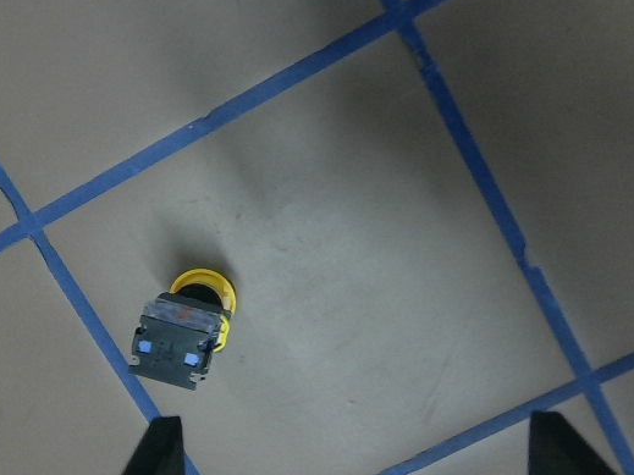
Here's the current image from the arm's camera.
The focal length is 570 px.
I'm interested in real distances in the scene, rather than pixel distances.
| Euclidean distance the spot at pixel <75, 126> to the spot at pixel <490, 31> | 23.1 centimeters. |
| the spot at pixel <75, 126> camera range | 31.6 centimeters. |
| the spot at pixel <128, 79> distance to camera | 30.9 centimeters. |
| dist the spot at pixel <293, 390> to the spot at pixel <424, 436> | 8.6 centimeters. |
| the spot at pixel <293, 390> vs the spot at pixel <490, 31> farther | The spot at pixel <293, 390>. |
